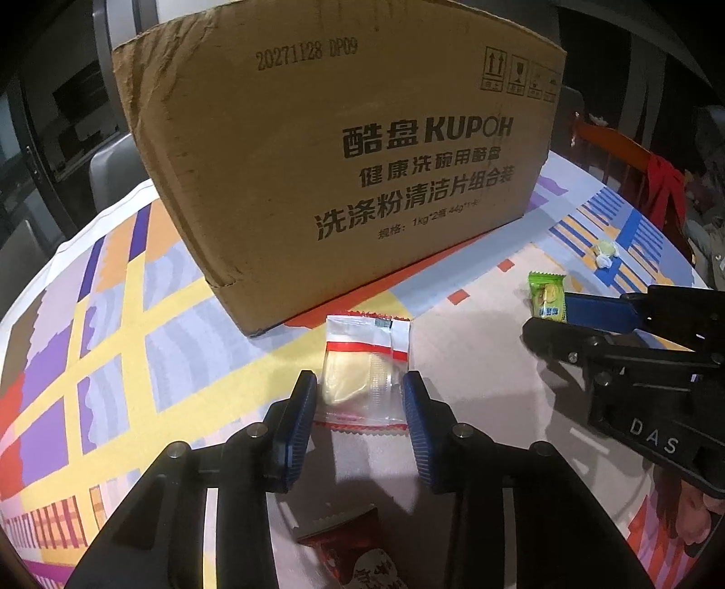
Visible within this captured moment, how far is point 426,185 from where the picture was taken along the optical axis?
0.124 m

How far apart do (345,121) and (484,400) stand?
0.133 m

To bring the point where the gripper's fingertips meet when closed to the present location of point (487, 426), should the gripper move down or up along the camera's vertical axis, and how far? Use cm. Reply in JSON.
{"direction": "down", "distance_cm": 2.0}

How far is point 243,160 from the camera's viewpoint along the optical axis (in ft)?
0.247

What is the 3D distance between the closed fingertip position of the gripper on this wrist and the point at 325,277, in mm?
54

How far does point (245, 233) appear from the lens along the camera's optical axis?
0.097 metres

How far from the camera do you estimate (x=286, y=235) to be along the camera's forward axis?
10.8 centimetres

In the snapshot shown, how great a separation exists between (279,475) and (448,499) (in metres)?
0.077

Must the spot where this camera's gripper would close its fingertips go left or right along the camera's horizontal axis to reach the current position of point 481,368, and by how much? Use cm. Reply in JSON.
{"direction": "right", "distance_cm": 6.2}

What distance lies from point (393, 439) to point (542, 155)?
0.677 ft

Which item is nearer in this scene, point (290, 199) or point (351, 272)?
point (290, 199)

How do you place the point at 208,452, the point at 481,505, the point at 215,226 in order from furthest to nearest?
the point at 215,226 → the point at 208,452 → the point at 481,505

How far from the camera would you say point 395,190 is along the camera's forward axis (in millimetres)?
118

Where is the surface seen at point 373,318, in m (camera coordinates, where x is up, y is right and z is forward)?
(-0.005, 0.007, 0.142)

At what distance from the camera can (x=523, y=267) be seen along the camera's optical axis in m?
0.169

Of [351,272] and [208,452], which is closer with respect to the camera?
[208,452]

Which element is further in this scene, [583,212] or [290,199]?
[583,212]

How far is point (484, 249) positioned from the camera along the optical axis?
18.1 centimetres

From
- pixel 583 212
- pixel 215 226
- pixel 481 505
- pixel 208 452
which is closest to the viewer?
pixel 481 505

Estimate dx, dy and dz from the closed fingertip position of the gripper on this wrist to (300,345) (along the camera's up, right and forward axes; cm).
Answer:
(1.5, -3.1, 1.4)

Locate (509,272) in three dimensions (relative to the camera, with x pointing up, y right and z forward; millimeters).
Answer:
(24, 101, 167)

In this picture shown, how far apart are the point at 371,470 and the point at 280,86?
146mm

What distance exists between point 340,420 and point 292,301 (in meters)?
0.064

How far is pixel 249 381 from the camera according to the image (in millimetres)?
133

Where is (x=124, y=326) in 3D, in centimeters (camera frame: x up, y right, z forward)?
(-1.4, -18.2, 16.0)

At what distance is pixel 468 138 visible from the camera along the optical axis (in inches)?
4.34

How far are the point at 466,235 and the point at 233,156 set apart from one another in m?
0.153
